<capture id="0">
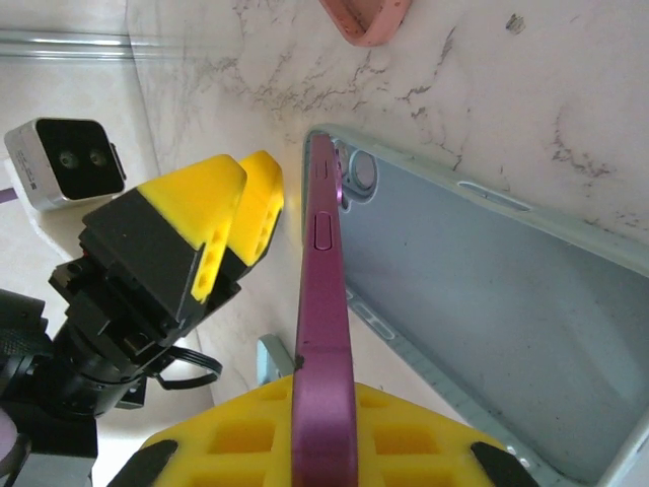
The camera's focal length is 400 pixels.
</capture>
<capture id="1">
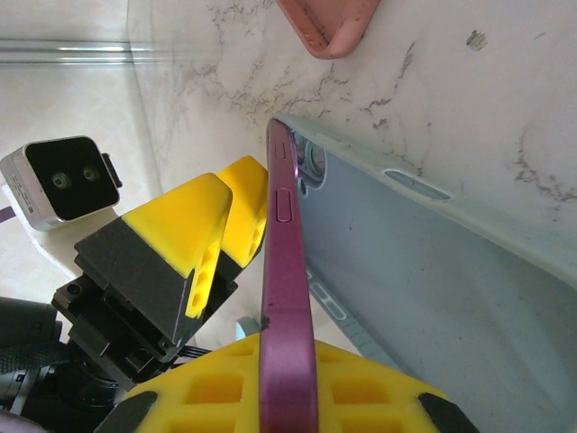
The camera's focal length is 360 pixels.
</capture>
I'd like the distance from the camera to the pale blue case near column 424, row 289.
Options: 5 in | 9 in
5 in
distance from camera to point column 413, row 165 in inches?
4 in
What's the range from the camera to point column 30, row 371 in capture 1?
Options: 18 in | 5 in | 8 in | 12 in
8 in
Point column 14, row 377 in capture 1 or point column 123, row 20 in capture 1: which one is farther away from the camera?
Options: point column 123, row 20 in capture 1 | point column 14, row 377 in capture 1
point column 123, row 20 in capture 1
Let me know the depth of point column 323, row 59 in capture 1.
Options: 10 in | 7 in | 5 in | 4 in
5 in
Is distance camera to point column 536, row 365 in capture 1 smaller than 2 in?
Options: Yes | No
No
